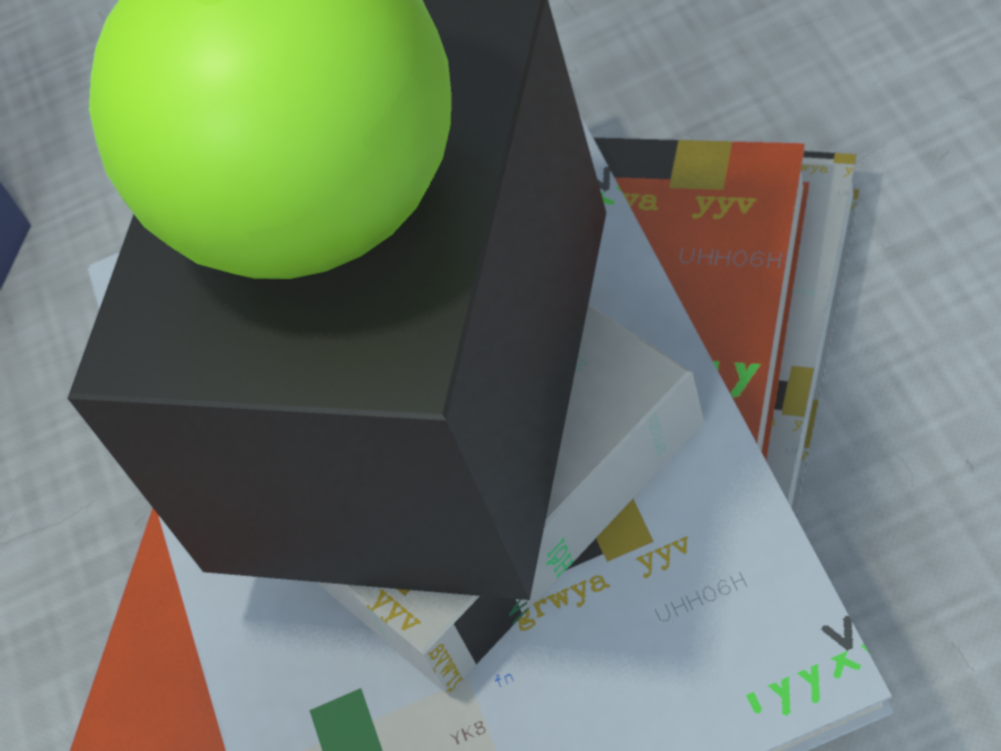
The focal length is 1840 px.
Prompt: please estimate depth for the surface at (326, 364)
Reply in plain English.
Response: The surface at (326, 364) is at a depth of 36 cm.

Prompt: Find the depth of the box at (376, 355). Reply in plain English.
Response: From the viewpoint of this photo, the box at (376, 355) is 35 cm away.

Prompt: is the camera less than 70 cm away from the surface at (676, 425)
Yes or no?
Response: Yes.

Prompt: Tell me: the surface at (200, 43) or the surface at (946, 604), which is nearer the camera? Reply in plain English.
Response: For the surface at (200, 43) versus the surface at (946, 604), closer to the camera is the surface at (200, 43).

Prompt: Not the pixel distance, the real one: how far is the surface at (200, 43) from the box at (376, 355)? Reply in plain English.
Response: Straight-line distance, the surface at (200, 43) to the box at (376, 355): 7 cm.

Prompt: the depth at the surface at (712, 581)? Reply in plain English.
Response: The surface at (712, 581) lies at roughly 43 cm from the camera.

Prompt: How much distance lies between the surface at (712, 581) and the surface at (836, 196), point to point? Reply in plain English.
Response: distance from the surface at (712, 581) to the surface at (836, 196) is roughly 14 cm

Prompt: Estimate depth: the surface at (763, 624). Reply in plain English.
Response: From the lens, the surface at (763, 624) is about 42 cm away.

